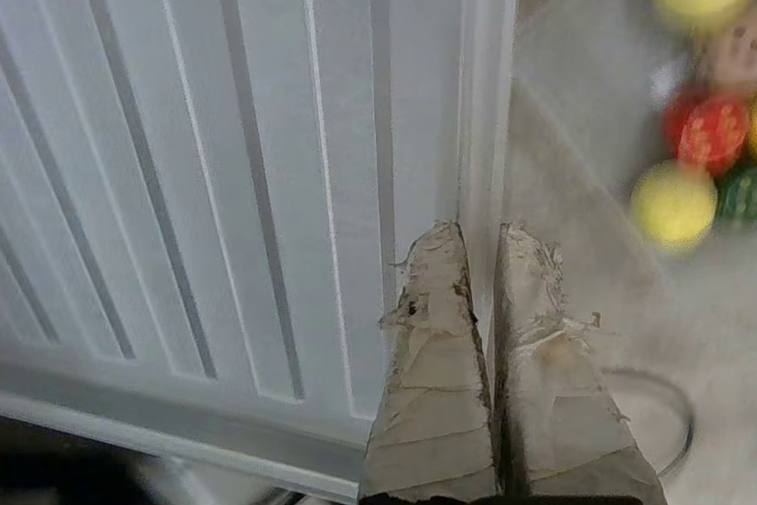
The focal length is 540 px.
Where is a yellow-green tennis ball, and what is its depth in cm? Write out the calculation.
Location: (675, 196)
Edge pixels: (659, 248), (686, 165)
Size in the image = √((686 − 659)² + (248 − 165)²) = 87 px
Physical size ≈ 6.7 cm
Depth = focal length × physical size ÷ size in the image = 540 × 6.7 ÷ 87 = 41.6 cm
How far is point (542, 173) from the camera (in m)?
0.468
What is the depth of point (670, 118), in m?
0.409
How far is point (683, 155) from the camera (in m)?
0.394
